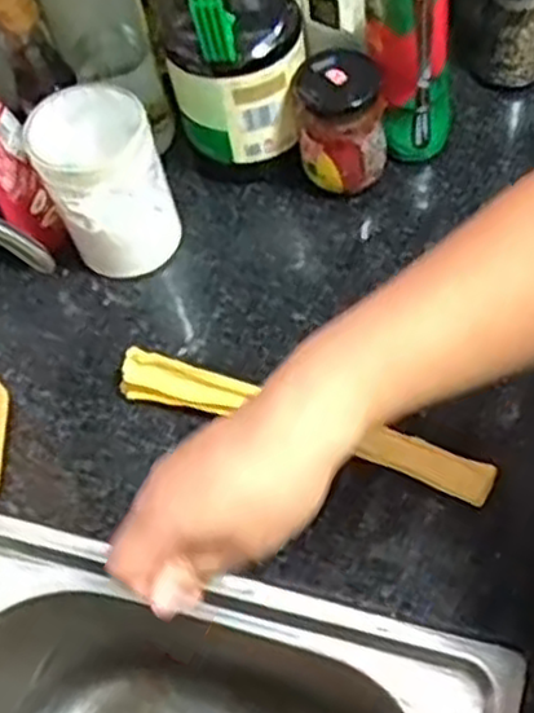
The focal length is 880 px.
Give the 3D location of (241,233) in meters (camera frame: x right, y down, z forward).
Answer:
(-0.019, -0.098, 0.714)

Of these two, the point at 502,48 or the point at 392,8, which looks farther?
the point at 502,48

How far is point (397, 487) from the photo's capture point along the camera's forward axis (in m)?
0.575

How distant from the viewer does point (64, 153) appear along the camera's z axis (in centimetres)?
65.9

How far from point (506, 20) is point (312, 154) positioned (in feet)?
0.682

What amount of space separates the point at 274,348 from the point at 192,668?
0.855ft

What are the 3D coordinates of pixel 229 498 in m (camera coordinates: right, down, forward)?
(-0.015, 0.060, 0.369)

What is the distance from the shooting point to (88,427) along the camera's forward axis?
635 mm

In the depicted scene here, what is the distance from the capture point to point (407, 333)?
1.161 feet

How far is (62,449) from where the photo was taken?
2.063 ft

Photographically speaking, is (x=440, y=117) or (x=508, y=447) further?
(x=440, y=117)

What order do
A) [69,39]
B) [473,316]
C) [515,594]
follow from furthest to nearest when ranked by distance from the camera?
[69,39], [515,594], [473,316]

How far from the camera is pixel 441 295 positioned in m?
0.351

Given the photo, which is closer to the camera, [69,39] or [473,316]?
[473,316]

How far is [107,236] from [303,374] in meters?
0.327

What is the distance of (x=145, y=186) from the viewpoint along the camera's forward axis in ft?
2.161

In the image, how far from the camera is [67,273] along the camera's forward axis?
2.365 feet

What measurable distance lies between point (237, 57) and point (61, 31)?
138mm

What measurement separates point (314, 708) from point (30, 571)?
0.243 metres

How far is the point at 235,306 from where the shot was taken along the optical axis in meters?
0.675

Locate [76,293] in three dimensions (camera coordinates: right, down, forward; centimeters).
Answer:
(-14.6, -4.9, 70.8)

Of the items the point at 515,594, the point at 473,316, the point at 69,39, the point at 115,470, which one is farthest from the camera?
the point at 69,39

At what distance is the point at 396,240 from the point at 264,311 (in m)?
0.119
